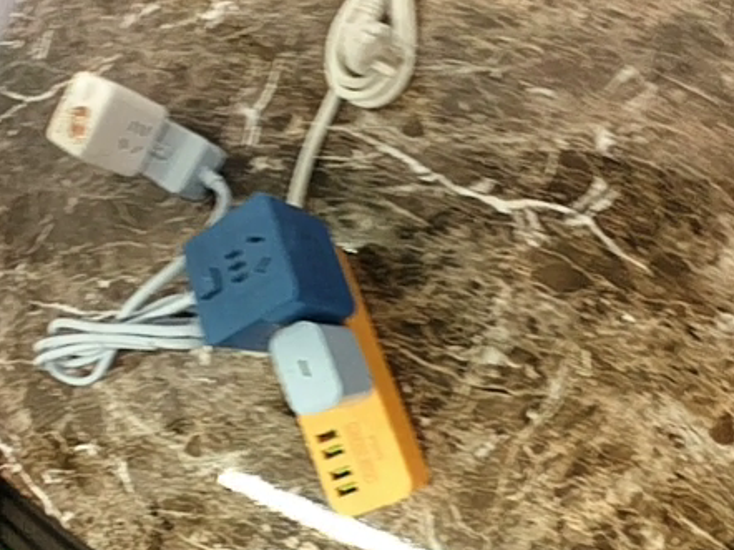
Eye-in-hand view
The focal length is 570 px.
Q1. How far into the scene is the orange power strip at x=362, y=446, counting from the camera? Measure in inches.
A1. About 11.7 inches

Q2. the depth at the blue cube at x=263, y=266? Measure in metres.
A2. About 0.261 metres

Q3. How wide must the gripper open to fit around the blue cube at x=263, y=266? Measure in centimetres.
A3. About 7.5 centimetres

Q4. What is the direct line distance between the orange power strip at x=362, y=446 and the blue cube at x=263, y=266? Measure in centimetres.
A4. About 10.8 centimetres

